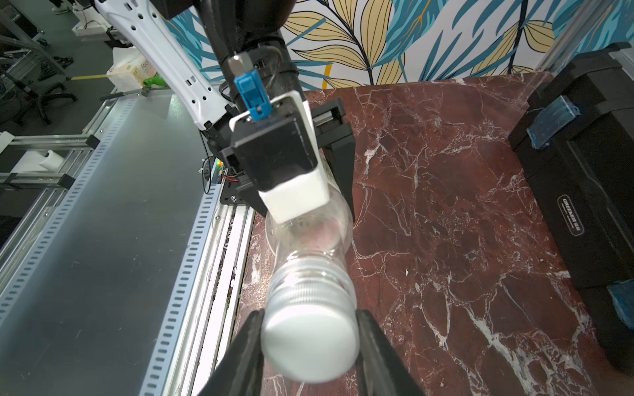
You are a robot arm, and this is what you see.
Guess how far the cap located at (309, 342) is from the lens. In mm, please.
82 millimeters

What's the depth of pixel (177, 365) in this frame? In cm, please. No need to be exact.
37 centimeters

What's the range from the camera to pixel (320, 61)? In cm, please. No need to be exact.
64 centimeters

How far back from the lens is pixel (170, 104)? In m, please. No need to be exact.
0.69 meters

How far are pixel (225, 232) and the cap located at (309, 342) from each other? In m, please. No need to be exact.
0.43 meters

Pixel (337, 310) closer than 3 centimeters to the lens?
no

